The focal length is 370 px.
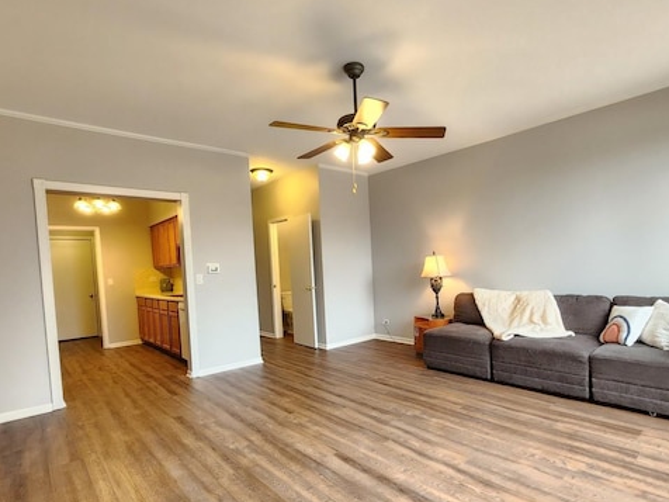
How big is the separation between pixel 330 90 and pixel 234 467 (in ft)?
9.67

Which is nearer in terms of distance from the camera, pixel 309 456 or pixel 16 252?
pixel 309 456

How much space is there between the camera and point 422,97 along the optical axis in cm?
347

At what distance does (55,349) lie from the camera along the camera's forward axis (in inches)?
142

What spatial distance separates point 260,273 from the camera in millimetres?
6828

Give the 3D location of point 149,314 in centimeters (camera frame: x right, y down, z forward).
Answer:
(-303, 108, 629)

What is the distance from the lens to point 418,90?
10.9ft

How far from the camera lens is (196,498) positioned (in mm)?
1989

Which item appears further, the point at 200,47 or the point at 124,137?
the point at 124,137

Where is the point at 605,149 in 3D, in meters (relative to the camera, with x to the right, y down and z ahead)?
(2.73, -1.01, 3.65)

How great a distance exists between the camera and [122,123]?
3930 mm

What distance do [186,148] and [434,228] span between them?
334cm

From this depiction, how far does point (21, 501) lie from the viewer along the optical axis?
82.2 inches

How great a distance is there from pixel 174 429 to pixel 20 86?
2934 millimetres

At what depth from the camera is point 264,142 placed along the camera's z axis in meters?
4.55

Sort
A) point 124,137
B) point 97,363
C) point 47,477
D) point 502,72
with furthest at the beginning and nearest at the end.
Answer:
point 97,363, point 124,137, point 502,72, point 47,477

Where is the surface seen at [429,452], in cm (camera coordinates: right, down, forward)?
(63, 133, 230)

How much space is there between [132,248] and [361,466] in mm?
6318

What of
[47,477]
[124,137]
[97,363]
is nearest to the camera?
[47,477]

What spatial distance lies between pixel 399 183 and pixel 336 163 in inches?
39.7

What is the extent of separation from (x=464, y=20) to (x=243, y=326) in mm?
3973

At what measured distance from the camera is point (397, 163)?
18.4 feet

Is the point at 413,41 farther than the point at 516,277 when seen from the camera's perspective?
No
